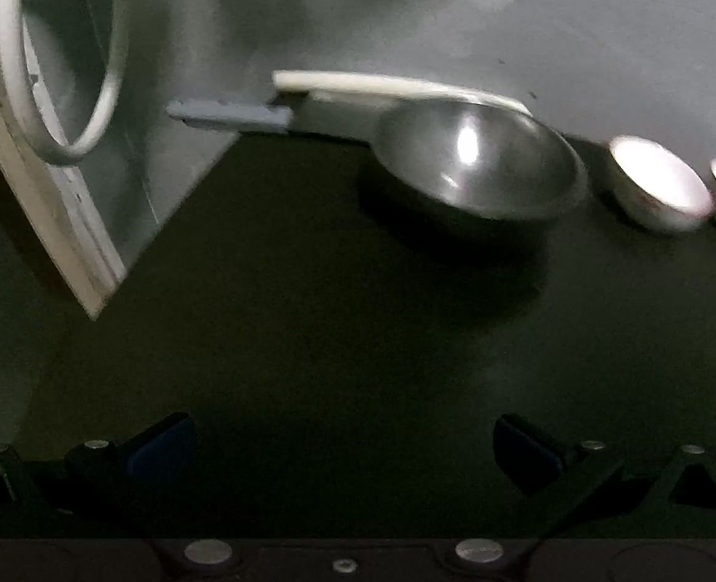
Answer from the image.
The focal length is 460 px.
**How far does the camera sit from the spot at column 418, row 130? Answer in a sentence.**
Seen from the camera, the spot at column 418, row 130 lies at a depth of 0.268 meters.

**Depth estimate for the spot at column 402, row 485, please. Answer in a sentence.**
Along the camera's viewing axis, the spot at column 402, row 485 is 0.171 meters out.

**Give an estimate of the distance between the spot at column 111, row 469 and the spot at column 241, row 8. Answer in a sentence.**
The spot at column 111, row 469 and the spot at column 241, row 8 sit about 0.406 meters from each other.

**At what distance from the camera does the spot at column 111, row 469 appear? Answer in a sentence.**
The range from the camera to the spot at column 111, row 469 is 0.080 meters.

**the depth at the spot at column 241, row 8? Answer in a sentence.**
As far as I can tell, the spot at column 241, row 8 is 0.353 meters from the camera.

